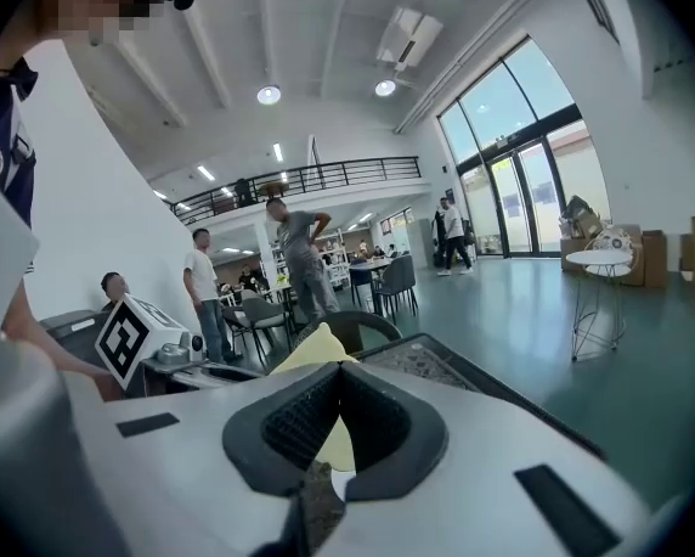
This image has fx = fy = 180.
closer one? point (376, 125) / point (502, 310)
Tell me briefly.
Point (502, 310) is the nearer one.
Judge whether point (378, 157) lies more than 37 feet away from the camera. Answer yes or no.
No.
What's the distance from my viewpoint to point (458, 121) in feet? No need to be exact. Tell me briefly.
About 11 feet.
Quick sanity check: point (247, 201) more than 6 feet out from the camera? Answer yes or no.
Yes.
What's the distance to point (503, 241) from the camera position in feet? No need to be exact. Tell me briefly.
About 12 feet.
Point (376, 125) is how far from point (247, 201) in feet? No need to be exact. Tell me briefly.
Estimated: 15 feet.
